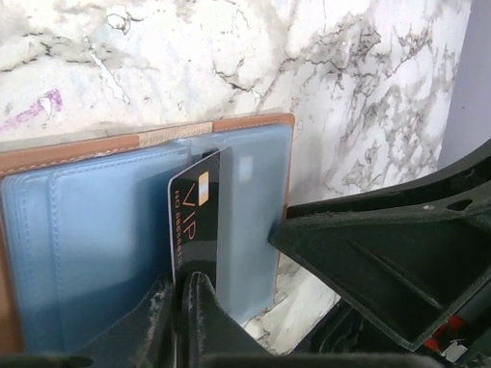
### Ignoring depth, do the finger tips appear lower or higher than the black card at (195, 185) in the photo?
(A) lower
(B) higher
A

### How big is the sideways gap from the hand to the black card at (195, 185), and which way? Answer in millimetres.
Right: 4 millimetres.

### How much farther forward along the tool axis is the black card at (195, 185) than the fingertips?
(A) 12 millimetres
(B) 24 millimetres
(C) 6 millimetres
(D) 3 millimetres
B

